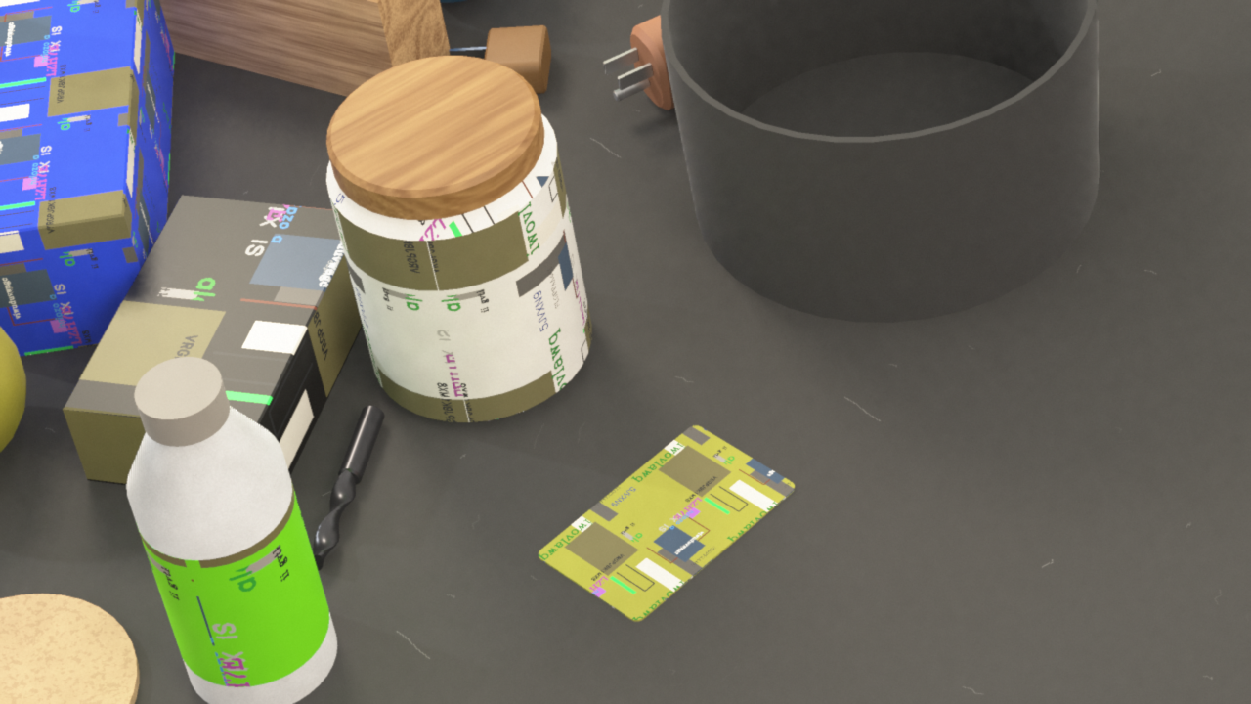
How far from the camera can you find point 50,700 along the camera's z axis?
3.970 ft

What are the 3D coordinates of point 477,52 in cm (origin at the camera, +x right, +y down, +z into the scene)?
(-6.4, -13.0, 144.0)

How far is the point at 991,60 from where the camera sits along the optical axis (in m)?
1.398

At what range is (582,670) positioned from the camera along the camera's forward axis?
1192 millimetres

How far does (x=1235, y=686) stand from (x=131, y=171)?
0.488 meters

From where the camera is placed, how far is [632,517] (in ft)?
4.074

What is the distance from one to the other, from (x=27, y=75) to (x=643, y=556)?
1.153ft

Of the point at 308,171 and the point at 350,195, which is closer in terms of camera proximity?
the point at 350,195

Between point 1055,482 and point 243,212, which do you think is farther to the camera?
point 243,212

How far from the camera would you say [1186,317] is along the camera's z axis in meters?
1.280

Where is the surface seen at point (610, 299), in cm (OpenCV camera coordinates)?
(-0.6, -2.1, 133.1)

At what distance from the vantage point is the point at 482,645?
47.51 inches

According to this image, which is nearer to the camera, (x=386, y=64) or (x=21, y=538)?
(x=21, y=538)

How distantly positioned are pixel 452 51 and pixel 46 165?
198 millimetres

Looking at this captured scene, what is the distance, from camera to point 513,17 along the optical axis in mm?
1472

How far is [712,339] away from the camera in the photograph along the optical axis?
4.286 feet

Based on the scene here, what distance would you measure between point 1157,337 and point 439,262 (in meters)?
0.278
